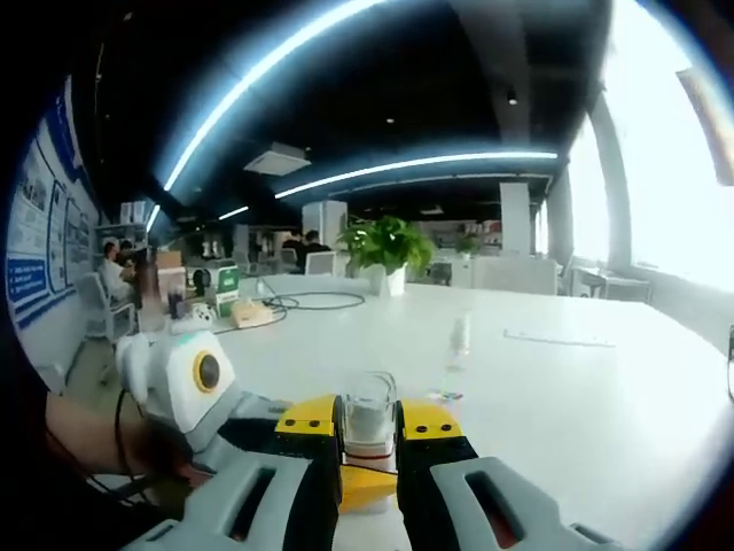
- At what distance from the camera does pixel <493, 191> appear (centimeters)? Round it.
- ~458 centimeters.
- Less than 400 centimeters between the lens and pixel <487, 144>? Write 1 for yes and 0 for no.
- 1
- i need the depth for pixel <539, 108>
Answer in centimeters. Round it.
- ~187 centimeters.
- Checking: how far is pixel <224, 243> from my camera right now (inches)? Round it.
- ~185 inches.
